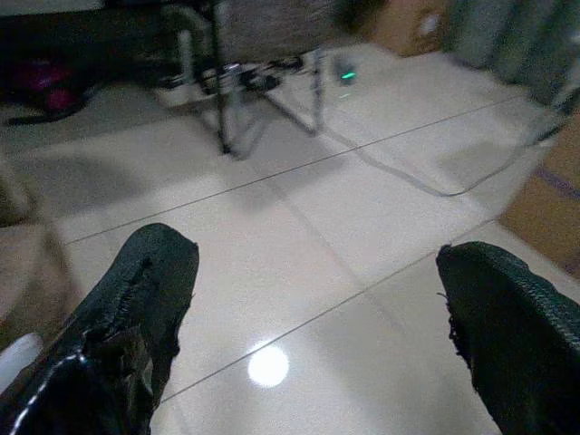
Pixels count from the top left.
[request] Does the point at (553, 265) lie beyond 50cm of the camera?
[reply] Yep
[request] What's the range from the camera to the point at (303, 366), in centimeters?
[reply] 82.0
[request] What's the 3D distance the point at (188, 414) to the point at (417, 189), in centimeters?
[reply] 90.5
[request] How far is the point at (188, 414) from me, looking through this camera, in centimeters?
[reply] 74.1
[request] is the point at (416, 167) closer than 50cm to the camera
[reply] Nope
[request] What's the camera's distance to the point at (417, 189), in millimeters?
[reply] 1191
